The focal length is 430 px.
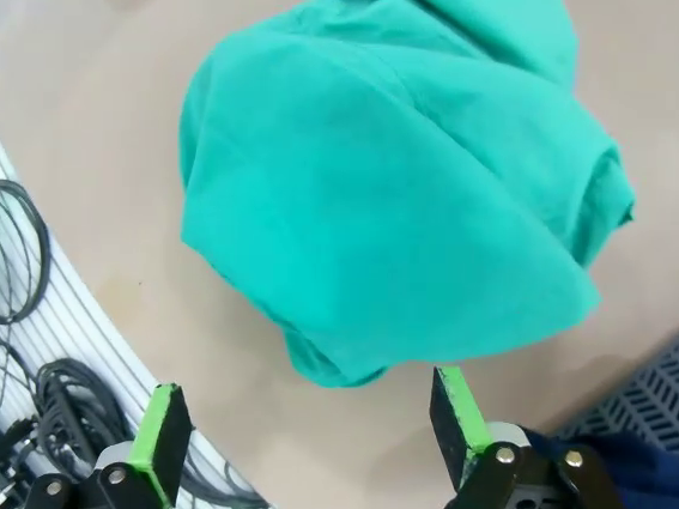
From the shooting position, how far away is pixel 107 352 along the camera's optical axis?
51.6 cm

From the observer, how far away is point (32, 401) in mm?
549

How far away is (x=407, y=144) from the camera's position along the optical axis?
0.500 ft

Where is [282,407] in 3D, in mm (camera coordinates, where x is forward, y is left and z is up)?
(321, 44, -118)

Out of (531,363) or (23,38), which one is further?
(23,38)

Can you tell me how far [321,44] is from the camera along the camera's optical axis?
16.1 cm

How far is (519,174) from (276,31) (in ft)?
0.402

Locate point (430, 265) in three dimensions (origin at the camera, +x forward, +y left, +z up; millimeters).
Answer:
(163, -35, -4)

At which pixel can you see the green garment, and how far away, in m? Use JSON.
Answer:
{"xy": [390, 203], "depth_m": 0.161}

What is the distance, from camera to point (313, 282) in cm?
18.3

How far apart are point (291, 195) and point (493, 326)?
0.099m

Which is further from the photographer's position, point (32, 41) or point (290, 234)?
point (32, 41)

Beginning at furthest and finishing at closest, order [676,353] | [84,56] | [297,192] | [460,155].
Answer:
[84,56] → [676,353] → [297,192] → [460,155]

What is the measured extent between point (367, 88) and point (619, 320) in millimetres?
245

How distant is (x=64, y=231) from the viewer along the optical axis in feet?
1.077

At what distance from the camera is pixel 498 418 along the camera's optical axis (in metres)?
0.292

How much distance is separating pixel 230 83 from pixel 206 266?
16.3 centimetres

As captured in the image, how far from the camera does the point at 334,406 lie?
31.3 cm
